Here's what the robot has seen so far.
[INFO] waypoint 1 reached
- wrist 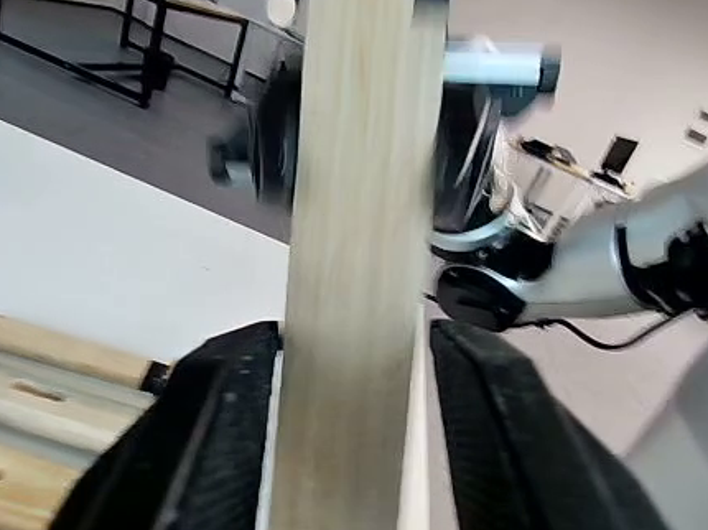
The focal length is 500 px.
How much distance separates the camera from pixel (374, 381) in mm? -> 97
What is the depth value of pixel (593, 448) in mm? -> 60
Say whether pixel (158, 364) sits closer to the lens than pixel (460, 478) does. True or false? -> False.
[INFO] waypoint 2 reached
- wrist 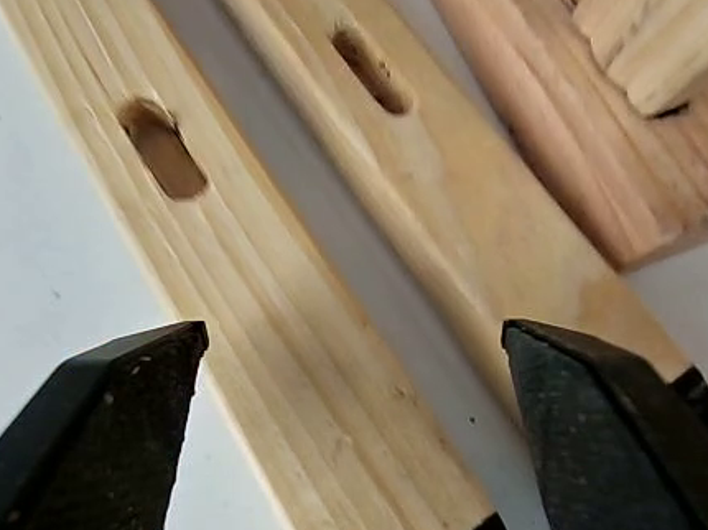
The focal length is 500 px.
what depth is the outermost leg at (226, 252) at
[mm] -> 112
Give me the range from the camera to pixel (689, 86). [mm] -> 123
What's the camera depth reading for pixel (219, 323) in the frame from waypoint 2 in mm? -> 106
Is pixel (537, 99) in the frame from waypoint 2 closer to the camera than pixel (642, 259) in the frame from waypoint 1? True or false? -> True.
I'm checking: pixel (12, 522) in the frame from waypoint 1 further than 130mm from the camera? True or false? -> True.
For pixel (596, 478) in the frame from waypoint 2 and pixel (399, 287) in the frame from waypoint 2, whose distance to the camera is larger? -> pixel (399, 287) in the frame from waypoint 2
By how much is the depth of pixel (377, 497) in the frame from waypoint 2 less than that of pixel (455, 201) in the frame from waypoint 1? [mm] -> 28
